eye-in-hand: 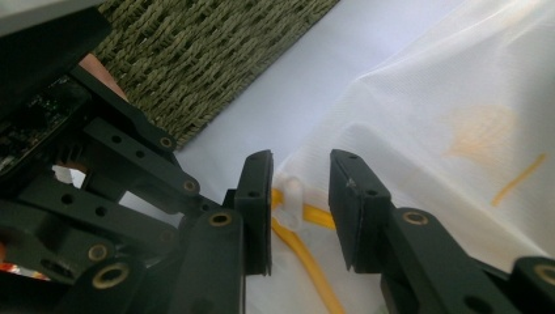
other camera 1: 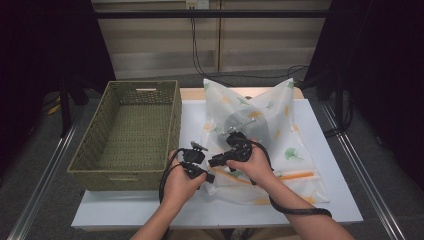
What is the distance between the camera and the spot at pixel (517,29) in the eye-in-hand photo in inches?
5.8 inches
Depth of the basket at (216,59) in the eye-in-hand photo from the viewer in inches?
7.4 inches
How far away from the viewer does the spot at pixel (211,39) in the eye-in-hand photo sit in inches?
7.0 inches
